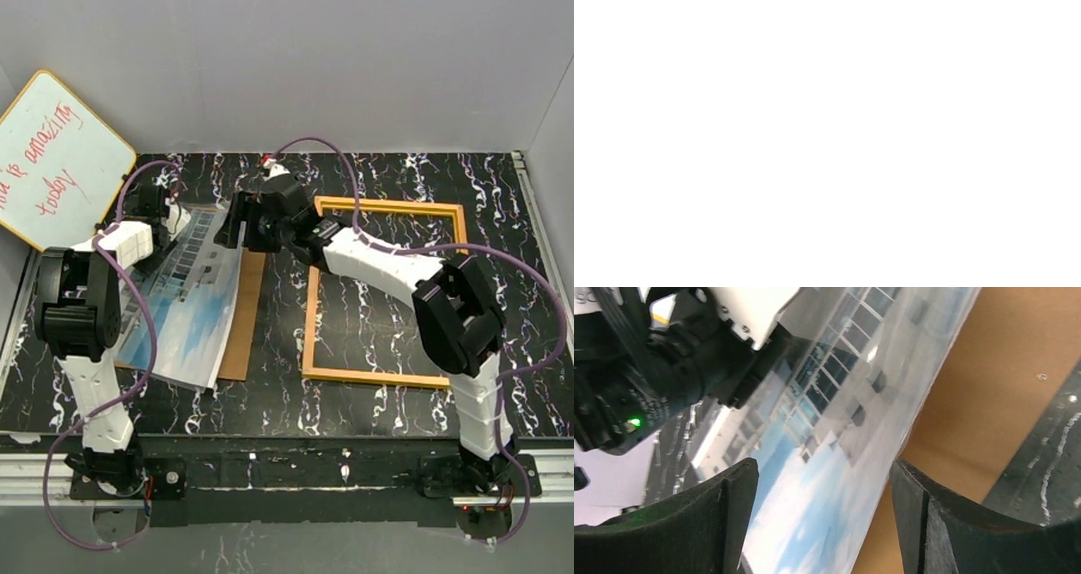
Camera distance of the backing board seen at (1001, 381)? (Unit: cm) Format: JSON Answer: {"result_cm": 21.6}
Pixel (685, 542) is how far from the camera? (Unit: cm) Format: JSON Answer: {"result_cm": 8.0}
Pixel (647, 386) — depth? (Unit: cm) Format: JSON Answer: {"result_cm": 18.4}
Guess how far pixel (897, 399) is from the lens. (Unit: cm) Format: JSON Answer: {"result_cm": 26.1}
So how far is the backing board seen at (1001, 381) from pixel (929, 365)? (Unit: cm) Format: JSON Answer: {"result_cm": 5.3}
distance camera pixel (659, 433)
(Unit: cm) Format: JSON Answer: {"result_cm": 53.8}
